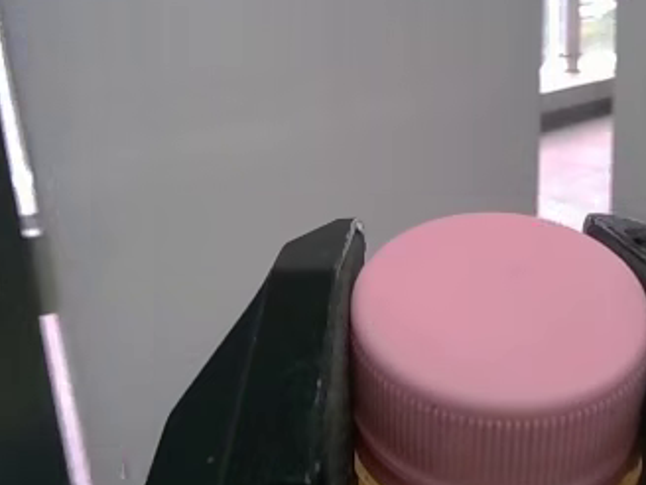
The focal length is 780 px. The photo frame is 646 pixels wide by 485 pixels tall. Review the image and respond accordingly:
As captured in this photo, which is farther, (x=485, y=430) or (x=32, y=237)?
(x=32, y=237)

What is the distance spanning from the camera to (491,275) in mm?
82

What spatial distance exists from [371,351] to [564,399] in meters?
0.019

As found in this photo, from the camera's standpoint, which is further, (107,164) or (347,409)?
(107,164)

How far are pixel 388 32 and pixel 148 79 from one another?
0.262 metres

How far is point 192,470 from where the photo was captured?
0.065m

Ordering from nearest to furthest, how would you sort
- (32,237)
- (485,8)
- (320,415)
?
(320,415), (32,237), (485,8)

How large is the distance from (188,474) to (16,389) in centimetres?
67.5

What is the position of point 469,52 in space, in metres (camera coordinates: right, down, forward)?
(0.169, -0.217, 0.863)

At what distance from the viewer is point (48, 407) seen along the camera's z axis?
2.322ft

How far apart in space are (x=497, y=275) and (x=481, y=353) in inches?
0.47

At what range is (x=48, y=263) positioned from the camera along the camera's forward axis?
2.264 feet

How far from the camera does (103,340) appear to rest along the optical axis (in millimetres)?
736

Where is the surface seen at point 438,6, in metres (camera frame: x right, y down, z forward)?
(0.127, -0.258, 0.828)

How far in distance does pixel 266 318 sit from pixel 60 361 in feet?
2.256

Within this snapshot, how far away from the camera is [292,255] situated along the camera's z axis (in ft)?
0.284

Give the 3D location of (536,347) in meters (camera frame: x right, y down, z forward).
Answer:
(0.020, 0.010, 0.073)

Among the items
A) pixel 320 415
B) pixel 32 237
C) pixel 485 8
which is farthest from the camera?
pixel 485 8

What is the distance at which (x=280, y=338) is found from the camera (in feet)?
0.242

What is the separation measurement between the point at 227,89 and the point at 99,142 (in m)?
0.126

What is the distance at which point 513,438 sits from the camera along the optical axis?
69 millimetres

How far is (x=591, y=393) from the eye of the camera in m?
0.068

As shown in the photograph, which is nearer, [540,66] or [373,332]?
[373,332]
